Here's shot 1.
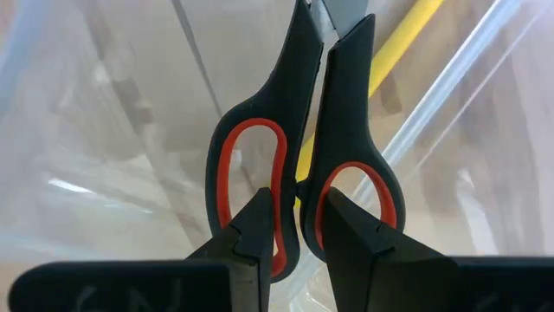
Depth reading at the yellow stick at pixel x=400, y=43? 12.7 centimeters
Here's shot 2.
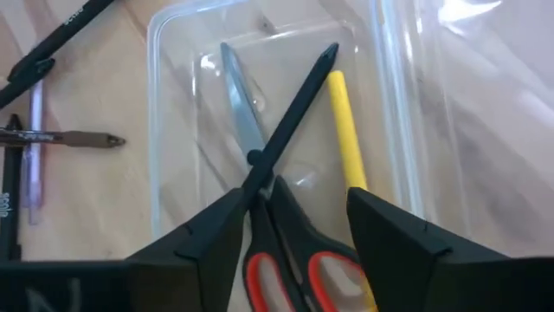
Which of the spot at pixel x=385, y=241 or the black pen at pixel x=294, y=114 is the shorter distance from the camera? the spot at pixel x=385, y=241
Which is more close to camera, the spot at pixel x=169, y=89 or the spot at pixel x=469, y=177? the spot at pixel x=469, y=177
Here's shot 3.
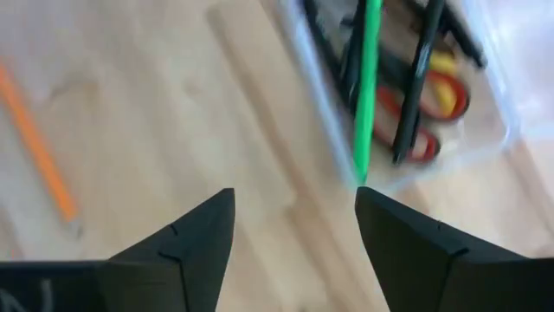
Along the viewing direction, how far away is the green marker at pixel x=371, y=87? 19.4 centimeters
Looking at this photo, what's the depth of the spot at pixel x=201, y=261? 6.8 centimeters
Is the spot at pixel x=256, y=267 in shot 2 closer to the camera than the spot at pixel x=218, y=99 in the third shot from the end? no
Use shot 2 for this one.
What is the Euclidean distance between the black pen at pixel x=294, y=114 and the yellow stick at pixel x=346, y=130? 3.0 centimeters
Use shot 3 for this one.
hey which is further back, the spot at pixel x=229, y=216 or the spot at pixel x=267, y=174 the spot at pixel x=267, y=174
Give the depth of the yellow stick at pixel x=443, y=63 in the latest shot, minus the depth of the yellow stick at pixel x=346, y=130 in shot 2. 6.1 centimeters
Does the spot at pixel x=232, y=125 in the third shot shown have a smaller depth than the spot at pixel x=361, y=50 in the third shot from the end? no
